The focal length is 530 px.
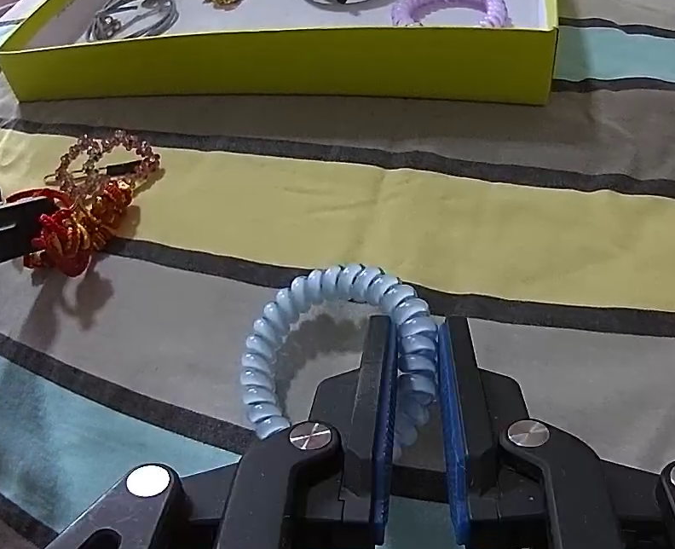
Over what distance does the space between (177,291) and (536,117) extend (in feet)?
0.46

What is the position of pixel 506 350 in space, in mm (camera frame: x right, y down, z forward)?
(45, 21, 135)

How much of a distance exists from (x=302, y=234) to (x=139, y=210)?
0.221ft

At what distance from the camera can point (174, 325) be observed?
158 mm

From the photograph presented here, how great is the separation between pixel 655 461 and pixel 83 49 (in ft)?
0.86

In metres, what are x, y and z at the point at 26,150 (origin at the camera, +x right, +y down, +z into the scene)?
(-0.156, -0.054, 0.222)

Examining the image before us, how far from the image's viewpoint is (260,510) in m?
0.07

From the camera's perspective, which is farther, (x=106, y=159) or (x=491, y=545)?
(x=106, y=159)

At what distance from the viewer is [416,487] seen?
0.12 meters

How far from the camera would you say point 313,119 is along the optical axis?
196mm

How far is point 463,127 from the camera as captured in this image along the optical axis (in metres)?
0.18

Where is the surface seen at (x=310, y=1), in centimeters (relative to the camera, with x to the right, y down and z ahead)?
(-1.7, -13.8, 24.3)

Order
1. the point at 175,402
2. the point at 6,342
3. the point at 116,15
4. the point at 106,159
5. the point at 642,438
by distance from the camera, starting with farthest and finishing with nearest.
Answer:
the point at 116,15 → the point at 106,159 → the point at 6,342 → the point at 175,402 → the point at 642,438

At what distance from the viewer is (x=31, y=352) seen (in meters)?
0.16

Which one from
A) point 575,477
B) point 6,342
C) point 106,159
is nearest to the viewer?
point 575,477

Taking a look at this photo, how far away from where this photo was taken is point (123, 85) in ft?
0.72

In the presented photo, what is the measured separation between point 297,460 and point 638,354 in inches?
3.93

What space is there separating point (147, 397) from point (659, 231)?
6.50 inches

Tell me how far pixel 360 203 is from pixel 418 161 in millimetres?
26

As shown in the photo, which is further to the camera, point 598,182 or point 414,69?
point 414,69

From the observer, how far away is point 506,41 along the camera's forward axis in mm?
159

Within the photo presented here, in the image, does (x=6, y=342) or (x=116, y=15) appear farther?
(x=116, y=15)

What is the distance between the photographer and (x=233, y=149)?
0.641 feet
